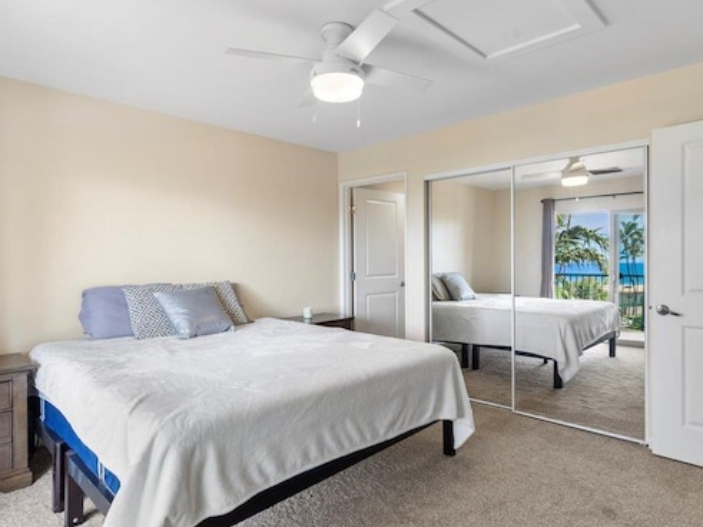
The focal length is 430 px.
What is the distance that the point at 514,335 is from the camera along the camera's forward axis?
3.65 meters

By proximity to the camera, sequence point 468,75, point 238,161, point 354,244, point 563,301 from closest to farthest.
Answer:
point 468,75
point 563,301
point 238,161
point 354,244

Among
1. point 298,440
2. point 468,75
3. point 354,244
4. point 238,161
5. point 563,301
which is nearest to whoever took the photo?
point 298,440

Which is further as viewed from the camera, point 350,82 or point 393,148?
point 393,148

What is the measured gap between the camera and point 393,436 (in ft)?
7.21

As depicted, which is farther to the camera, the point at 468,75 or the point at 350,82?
the point at 468,75

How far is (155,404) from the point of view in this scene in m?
1.67

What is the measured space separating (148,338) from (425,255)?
97.2 inches

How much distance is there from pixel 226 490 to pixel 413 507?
1.06m

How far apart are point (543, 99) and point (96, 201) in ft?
11.4

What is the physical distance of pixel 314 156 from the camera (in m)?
4.77

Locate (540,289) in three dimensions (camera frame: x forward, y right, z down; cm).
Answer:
(349, 155, 22)

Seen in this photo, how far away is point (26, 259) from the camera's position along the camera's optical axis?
118 inches

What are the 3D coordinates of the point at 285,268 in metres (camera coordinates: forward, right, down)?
(4.50, -0.67, 0.05)

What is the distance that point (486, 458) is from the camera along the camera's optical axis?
8.78 feet

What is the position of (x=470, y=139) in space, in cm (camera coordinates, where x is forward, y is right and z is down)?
(380, 106, -110)

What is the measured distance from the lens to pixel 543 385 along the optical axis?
3.57 m

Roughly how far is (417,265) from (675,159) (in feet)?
7.25

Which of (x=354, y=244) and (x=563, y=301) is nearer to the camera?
(x=563, y=301)

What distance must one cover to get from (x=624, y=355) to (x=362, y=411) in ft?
7.06

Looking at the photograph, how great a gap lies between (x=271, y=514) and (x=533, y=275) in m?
2.60

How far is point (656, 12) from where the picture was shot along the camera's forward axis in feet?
6.80

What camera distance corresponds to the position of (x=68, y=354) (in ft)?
8.29
